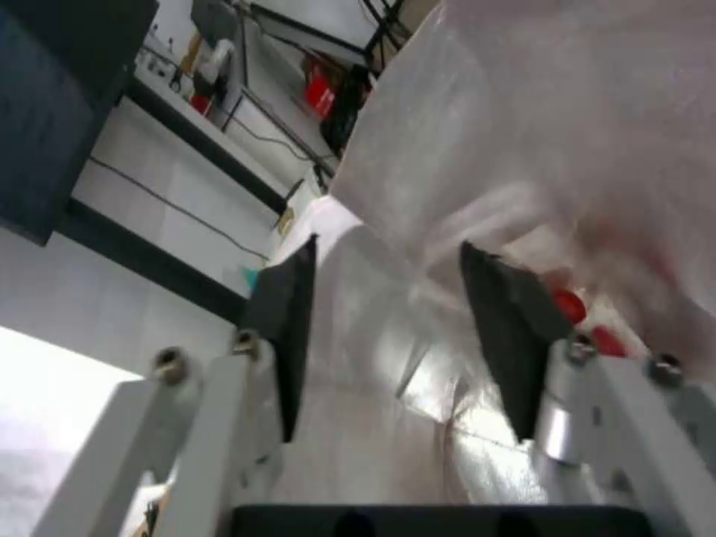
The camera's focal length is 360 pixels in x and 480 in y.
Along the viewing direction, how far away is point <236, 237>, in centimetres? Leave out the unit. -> 119.4
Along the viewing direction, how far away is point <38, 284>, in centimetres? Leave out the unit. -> 65.3
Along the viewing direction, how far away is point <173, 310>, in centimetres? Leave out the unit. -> 86.2
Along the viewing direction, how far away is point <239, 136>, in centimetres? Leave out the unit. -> 157.4
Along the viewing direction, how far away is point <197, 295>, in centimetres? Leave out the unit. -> 80.4
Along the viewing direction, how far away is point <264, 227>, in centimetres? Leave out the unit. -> 135.8
